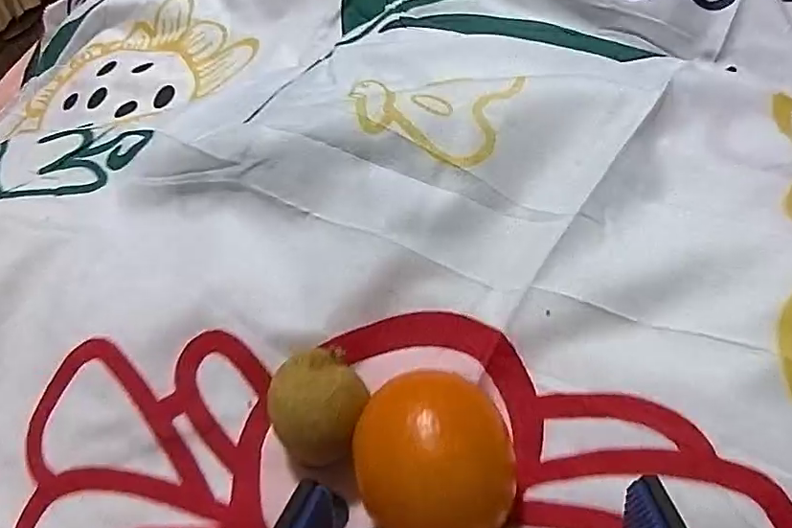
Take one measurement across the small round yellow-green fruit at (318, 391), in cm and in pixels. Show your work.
Actual size ≈ 2.9 cm
Edge pixels: (295, 460), (333, 350)
Apparent size = √((333 - 295)² + (460 - 350)²) = 116 px
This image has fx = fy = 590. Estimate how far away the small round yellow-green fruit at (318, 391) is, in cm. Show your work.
Distance = focal length · actual size / apparent size = 590 · 2.9 / 116 = 14.8 cm
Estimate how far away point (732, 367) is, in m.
0.138
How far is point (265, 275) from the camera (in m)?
0.169
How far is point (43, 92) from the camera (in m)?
0.390
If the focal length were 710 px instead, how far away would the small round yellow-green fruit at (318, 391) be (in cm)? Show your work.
Distance = focal length · actual size / apparent size = 710 · 2.9 / 116 = 17.8 cm
